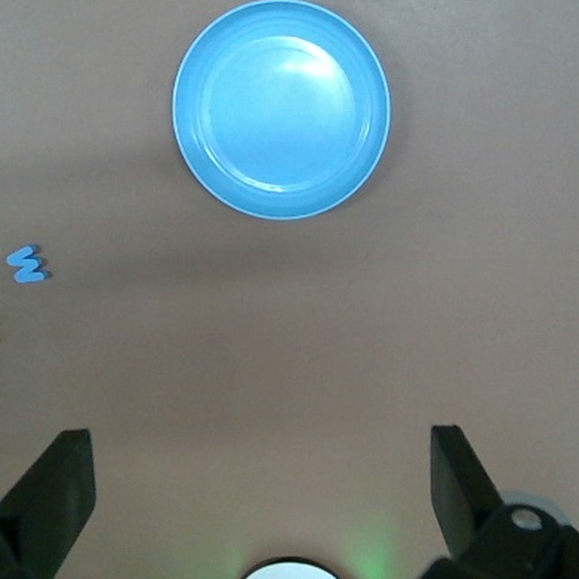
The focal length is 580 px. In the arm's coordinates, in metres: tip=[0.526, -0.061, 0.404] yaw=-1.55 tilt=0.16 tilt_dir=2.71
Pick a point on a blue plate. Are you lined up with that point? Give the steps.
Blue plate: pixel (283, 94)
Where the gripper would land: (315, 179)
Gap right in the image ≈ -0.029 m
Gap up in the image ≈ 0.080 m
Image right, in the arm's axes = (cos(yaw), sin(yaw)) = (cos(-1.55), sin(-1.55)) = (0.021, -1.000)
Image up, in the arm's axes = (-sin(yaw), cos(yaw)) = (1.000, 0.021)
Move = gap right × image right + gap up × image up = -0.029 × (0.021, -1.000) + 0.080 × (1.000, 0.021) = (0.079, 0.031) m
Target = tip + move = (0.526, -0.061) + (0.079, 0.031) = (0.605, -0.030) m
Distance to move = √(0.079² + 0.031²) = 0.085 m
Lined up (within 0.02 m)? 0.085 ≥ 0.02, so no
